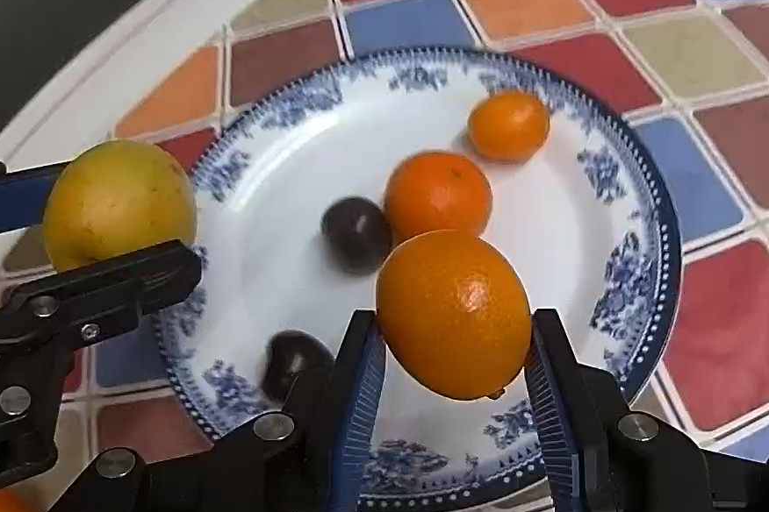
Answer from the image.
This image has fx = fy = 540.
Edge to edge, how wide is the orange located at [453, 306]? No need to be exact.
1 in

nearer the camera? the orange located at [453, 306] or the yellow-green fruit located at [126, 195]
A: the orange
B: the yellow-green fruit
A

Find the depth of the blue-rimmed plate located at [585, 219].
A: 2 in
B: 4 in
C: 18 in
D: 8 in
D

